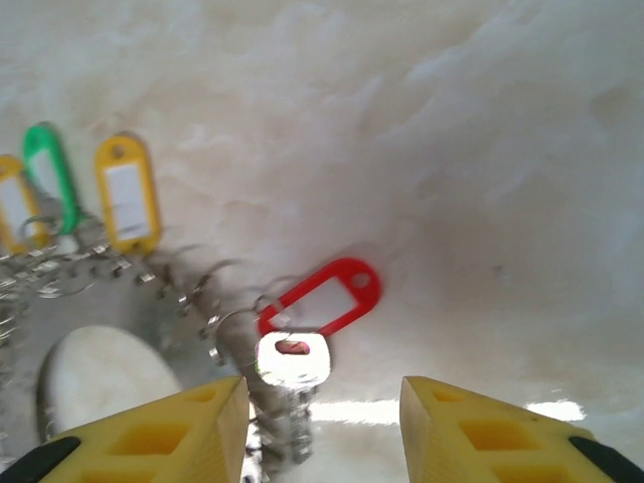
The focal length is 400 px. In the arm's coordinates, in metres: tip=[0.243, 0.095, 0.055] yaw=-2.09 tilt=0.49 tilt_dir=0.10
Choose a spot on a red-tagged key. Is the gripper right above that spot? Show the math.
Red-tagged key: pixel (324, 295)
Going straight down, the gripper lands at: (364, 338)
Offset right in the picture ≈ -0.014 m
Offset up in the picture ≈ 0.015 m
Picture right, in the arm's axes = (cos(yaw), sin(yaw)) = (cos(-2.09), sin(-2.09)) = (-0.496, -0.868)
Picture up, in the arm's axes = (-sin(yaw), cos(yaw)) = (0.868, -0.496)
Move = offset right · picture right + offset up · picture up = -0.014 · (-0.496, -0.868) + 0.015 · (0.868, -0.496) = (0.020, 0.005) m
New position = tip + move = (0.243, 0.095) + (0.020, 0.005) = (0.263, 0.100) m
Distance to move = √(0.020² + 0.005²) = 0.021 m
Lined up (within 0.02 m)? 0.021 ≥ 0.02, so no
